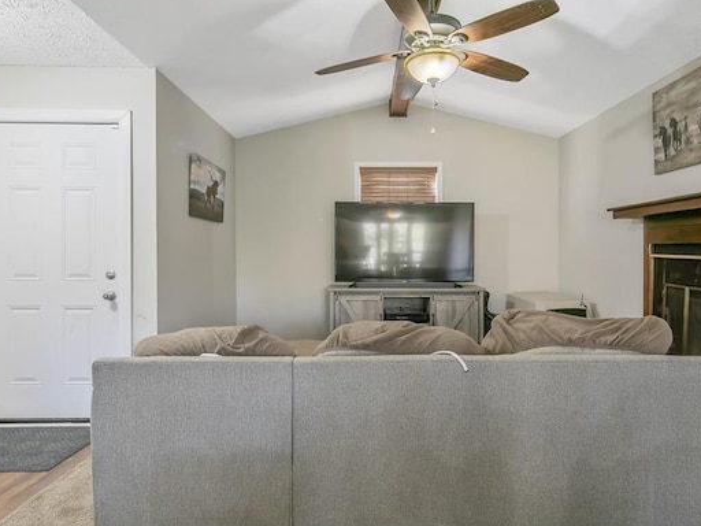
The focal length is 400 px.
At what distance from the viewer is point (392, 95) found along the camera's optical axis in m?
3.91

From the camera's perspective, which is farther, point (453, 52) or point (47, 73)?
point (47, 73)

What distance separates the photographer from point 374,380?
151 cm

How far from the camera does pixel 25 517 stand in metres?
1.91

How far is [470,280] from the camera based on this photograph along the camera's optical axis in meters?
4.39

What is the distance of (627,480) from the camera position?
145 centimetres

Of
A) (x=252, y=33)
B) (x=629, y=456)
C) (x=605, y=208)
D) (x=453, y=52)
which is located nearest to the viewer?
(x=629, y=456)

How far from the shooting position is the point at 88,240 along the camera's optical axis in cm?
288

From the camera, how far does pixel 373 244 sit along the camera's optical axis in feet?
14.5

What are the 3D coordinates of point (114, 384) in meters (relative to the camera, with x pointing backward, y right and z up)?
(-1.56, -0.88, -0.45)

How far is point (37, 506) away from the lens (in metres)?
1.98

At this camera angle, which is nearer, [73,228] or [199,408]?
[199,408]

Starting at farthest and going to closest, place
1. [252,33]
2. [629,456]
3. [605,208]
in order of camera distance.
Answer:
[605,208] > [252,33] > [629,456]

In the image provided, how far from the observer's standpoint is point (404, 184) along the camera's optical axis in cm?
468

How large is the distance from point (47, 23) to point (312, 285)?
10.3ft

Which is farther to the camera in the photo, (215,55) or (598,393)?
(215,55)

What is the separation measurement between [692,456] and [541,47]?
2.67m

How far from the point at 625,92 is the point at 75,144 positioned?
4.26 m

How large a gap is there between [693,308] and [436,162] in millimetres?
2876

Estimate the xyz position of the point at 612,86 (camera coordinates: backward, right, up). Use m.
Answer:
(-3.16, 2.19, 1.46)

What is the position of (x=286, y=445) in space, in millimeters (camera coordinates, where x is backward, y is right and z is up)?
(-1540, -237, -694)

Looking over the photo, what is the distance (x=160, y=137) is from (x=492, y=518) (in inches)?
116

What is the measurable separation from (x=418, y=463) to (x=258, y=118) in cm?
373
